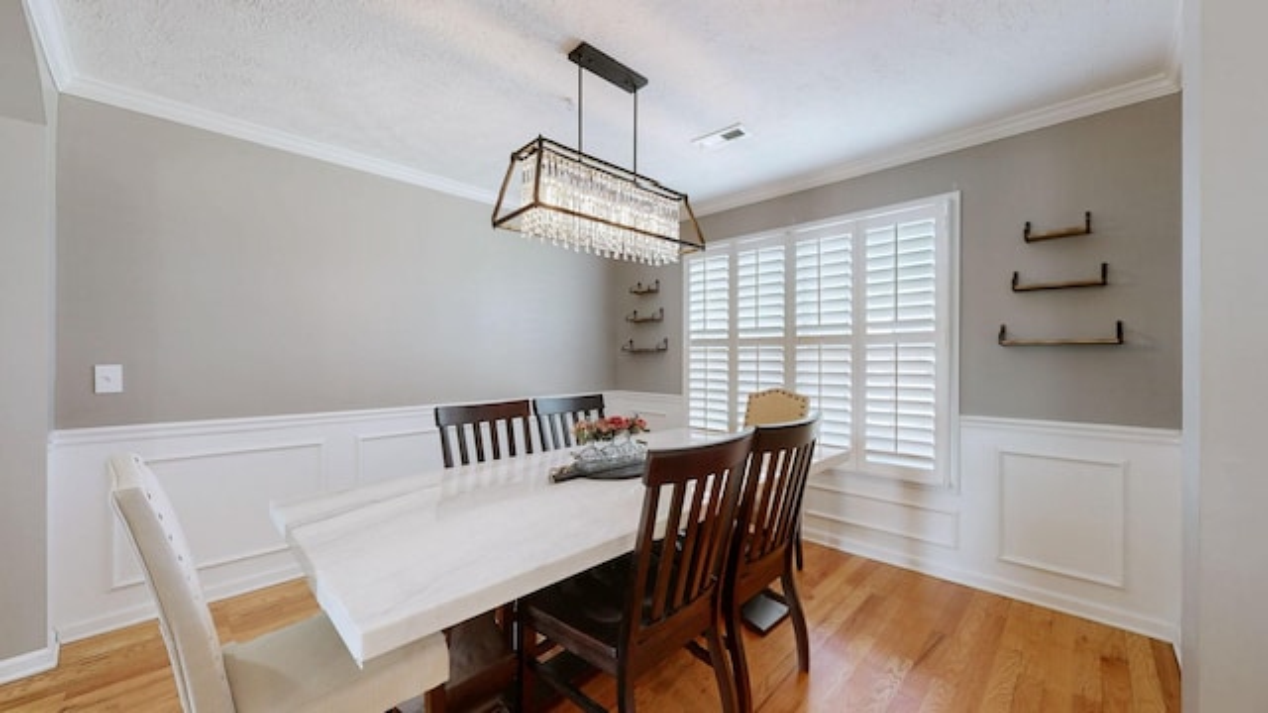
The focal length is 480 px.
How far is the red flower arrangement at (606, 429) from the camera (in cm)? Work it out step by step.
Opposite edges: (573, 434), (646, 422)
True size: about 31.5 cm
Apparent size = sqrt((646 - 573)^2 + (434 - 422)^2) = 74 px
Distance = focal length * true size / apparent size = 480 * 31.5 / 74 = 204.3 cm
